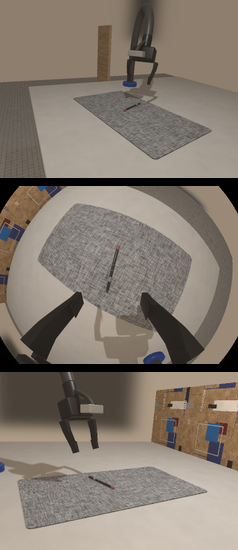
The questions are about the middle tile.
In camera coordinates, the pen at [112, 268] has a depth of 20.6 cm.
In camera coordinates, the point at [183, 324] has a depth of 20.7 cm.
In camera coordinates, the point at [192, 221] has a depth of 122.7 cm.
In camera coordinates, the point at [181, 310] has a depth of 21.0 cm.
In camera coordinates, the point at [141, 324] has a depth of 20.5 cm.
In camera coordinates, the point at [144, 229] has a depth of 22.3 cm.
